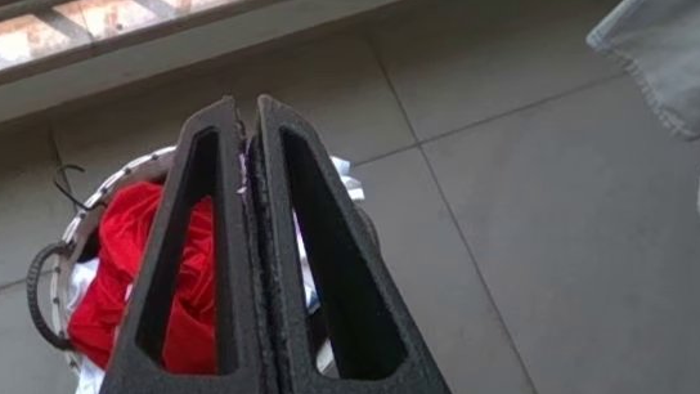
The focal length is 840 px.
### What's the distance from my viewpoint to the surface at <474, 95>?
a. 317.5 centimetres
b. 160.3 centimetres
b. 160.3 centimetres

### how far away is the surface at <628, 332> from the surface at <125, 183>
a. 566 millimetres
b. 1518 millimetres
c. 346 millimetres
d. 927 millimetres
d. 927 millimetres

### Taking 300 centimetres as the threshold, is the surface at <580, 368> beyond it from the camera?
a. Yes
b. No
b. No

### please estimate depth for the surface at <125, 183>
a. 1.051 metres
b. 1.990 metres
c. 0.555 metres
a. 1.051 metres

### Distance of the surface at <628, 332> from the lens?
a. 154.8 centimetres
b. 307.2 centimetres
a. 154.8 centimetres

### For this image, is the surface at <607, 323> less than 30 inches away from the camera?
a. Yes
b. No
b. No

